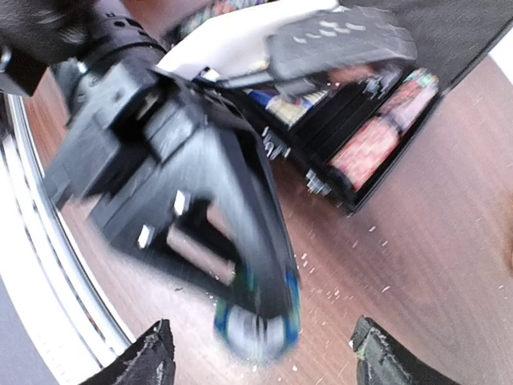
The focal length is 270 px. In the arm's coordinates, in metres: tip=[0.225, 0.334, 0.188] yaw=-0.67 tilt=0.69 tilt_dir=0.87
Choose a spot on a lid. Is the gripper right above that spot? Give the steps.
Lid: at (454, 32)
Spot straight below the gripper: (263, 326)
Gap right in the image ~ 0.229 m
Gap up in the image ~ 0.262 m
Image right, in the arm's axes = (cos(yaw), sin(yaw)) = (cos(-0.67), sin(-0.67)) = (0.784, -0.621)
Image up, in the arm's axes = (-sin(yaw), cos(yaw)) = (0.621, 0.784)
Move = gap right * image right + gap up * image up = 0.229 * (0.784, -0.621) + 0.262 * (0.621, 0.784) = (0.342, 0.063) m
Goal = tip + move = (0.225, 0.334) + (0.342, 0.063) = (0.567, 0.397) m
Distance to move = sqrt(0.342**2 + 0.063**2) = 0.348 m
Lined up (within 0.02 m)? 0.348 >= 0.02, so no
